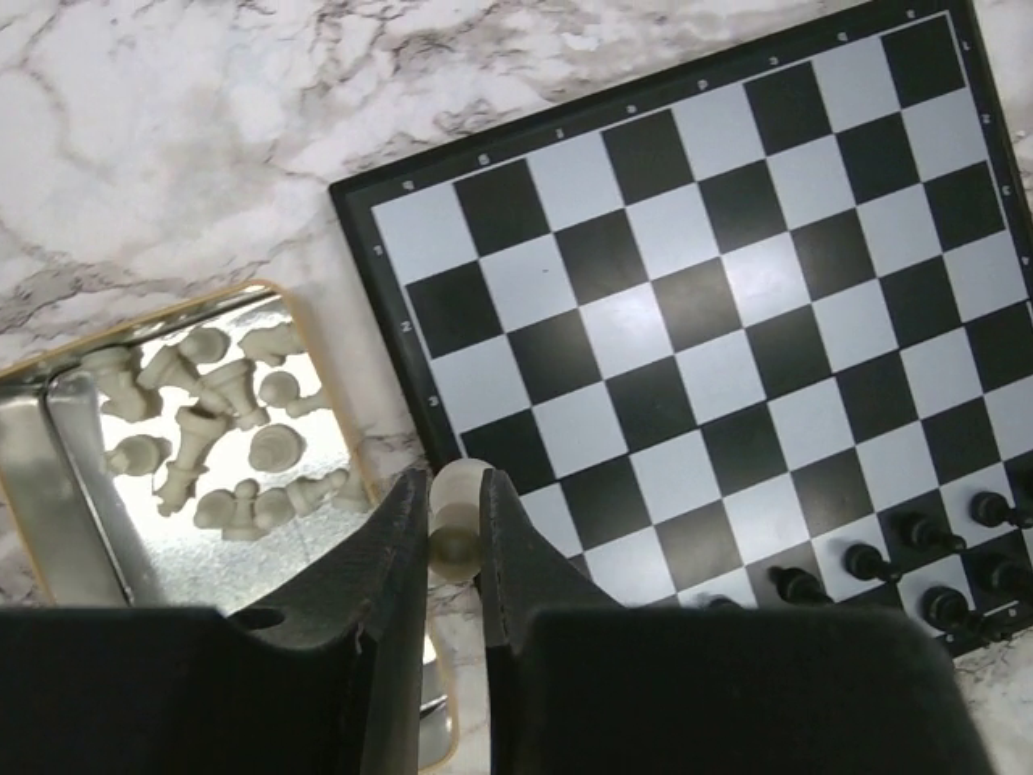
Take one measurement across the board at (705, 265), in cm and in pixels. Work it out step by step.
Real span ≈ 21.9 cm
Edges: (644, 79), (808, 572)
Span in pixels = √((808 − 644)² + (572 − 79)²) = 520 px
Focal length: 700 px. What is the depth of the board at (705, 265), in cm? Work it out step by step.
Depth = focal length × real span / span in pixels = 700 × 21.9 / 520 = 29.5 cm
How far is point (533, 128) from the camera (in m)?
0.28
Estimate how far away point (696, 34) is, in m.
0.30
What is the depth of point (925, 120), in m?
0.29
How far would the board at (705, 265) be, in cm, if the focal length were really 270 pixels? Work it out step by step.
Depth = focal length × real span / span in pixels = 270 × 21.9 / 520 = 11.4 cm
